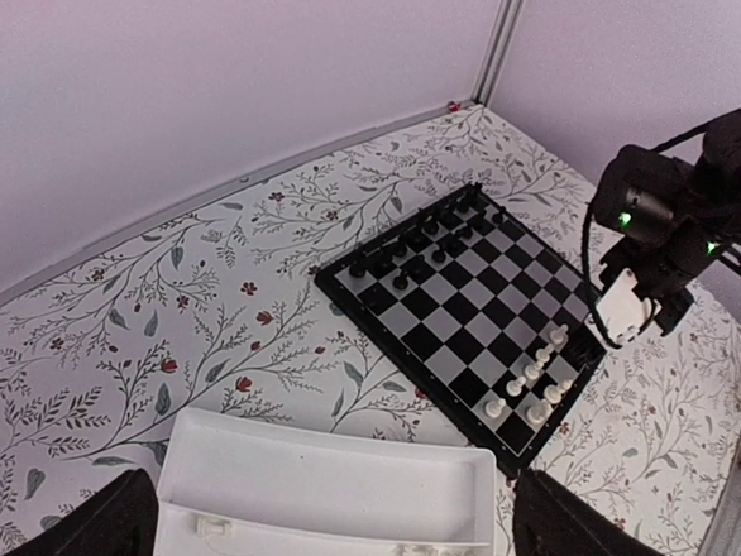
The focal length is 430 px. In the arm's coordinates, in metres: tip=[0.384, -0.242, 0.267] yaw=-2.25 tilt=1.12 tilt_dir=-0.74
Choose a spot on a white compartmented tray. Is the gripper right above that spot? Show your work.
White compartmented tray: pixel (318, 506)
Spot straight below the gripper: (295, 549)
Error right in the image ≈ 0.016 m
Error up in the image ≈ 0.037 m
Image right, in the arm's axes = (cos(yaw), sin(yaw)) = (cos(-2.25), sin(-2.25)) = (-0.628, -0.778)
Image up, in the arm's axes = (-sin(yaw), cos(yaw)) = (0.778, -0.628)
Move = error right × image right + error up × image up = 0.016 × (-0.628, -0.778) + 0.037 × (0.778, -0.628) = (0.019, -0.036) m
Goal = tip + move = (0.384, -0.242) + (0.019, -0.036) = (0.403, -0.278) m
Distance to move = √(0.019² + (-0.036)²) = 0.041 m
Lined up (within 0.02 m)? 0.041 ≥ 0.02, so no
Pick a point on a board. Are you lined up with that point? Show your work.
Board: pixel (460, 316)
Spot straight below the gripper: (295, 549)
Error right in the image ≈ 0.158 m
Error up in the image ≈ 0.223 m
Image right, in the arm's axes = (cos(yaw), sin(yaw)) = (cos(-2.25), sin(-2.25)) = (-0.628, -0.778)
Image up, in the arm's axes = (-sin(yaw), cos(yaw)) = (0.778, -0.628)
Move = error right × image right + error up × image up = 0.158 × (-0.628, -0.778) + 0.223 × (0.778, -0.628) = (0.074, -0.263) m
Goal = tip + move = (0.384, -0.242) + (0.074, -0.263) = (0.458, -0.505) m
Distance to move = √(0.074² + (-0.263)²) = 0.273 m
Lined up (within 0.02 m)? 0.273 ≥ 0.02, so no
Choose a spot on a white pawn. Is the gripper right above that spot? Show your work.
White pawn: pixel (492, 407)
Spot straight below the gripper: (295, 549)
Error right in the image ≈ 0.173 m
Error up in the image ≈ 0.120 m
Image right, in the arm's axes = (cos(yaw), sin(yaw)) = (cos(-2.25), sin(-2.25)) = (-0.628, -0.778)
Image up, in the arm's axes = (-sin(yaw), cos(yaw)) = (0.778, -0.628)
Move = error right × image right + error up × image up = 0.173 × (-0.628, -0.778) + 0.120 × (0.778, -0.628) = (-0.015, -0.210) m
Goal = tip + move = (0.384, -0.242) + (-0.015, -0.210) = (0.369, -0.452) m
Distance to move = √((-0.015)² + (-0.210)²) = 0.211 m
Lined up (within 0.02 m)? 0.211 ≥ 0.02, so no
